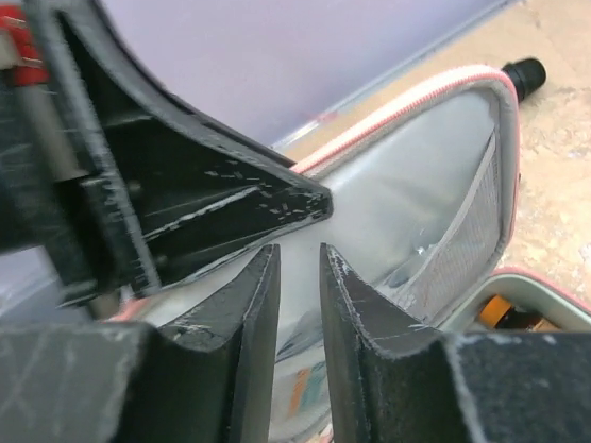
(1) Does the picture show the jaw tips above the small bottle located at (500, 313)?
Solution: yes
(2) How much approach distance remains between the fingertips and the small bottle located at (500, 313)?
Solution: 82 mm
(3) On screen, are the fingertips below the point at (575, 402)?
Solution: no
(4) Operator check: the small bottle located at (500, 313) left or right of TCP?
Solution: right
